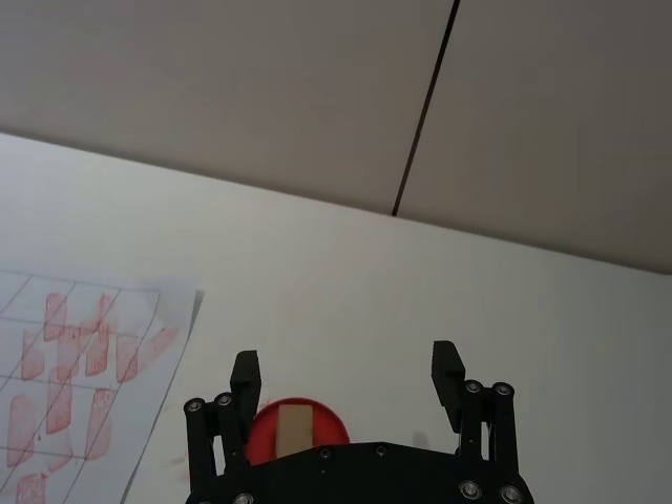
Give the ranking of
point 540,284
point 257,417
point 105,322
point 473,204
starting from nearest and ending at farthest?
point 257,417 → point 105,322 → point 540,284 → point 473,204

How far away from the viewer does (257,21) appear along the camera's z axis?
346mm

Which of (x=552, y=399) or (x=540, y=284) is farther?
(x=540, y=284)

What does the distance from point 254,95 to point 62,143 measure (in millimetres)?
229

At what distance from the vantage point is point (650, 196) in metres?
0.396

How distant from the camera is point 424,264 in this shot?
369 millimetres

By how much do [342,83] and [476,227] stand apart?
8.00 inches

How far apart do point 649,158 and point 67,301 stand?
0.497m

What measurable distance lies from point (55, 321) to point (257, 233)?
0.162 meters

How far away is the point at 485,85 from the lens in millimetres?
354

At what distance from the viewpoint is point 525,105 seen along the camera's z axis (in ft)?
1.180

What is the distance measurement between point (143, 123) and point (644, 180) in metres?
0.493

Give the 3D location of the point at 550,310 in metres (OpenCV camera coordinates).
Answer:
(0.183, 0.050, 0.354)

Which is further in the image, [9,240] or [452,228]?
[452,228]

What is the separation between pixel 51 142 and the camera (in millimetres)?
442

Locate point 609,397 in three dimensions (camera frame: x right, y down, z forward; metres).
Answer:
(0.203, 0.109, 0.306)

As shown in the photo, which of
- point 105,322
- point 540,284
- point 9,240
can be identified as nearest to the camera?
point 105,322

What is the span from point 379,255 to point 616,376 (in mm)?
209

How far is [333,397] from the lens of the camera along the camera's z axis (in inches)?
10.65

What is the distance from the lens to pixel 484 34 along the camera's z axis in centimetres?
33.0

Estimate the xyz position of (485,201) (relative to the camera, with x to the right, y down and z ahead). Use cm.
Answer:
(15.1, -5.2, 42.2)

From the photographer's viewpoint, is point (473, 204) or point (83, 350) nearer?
point (83, 350)

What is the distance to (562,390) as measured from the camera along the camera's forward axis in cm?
30.2
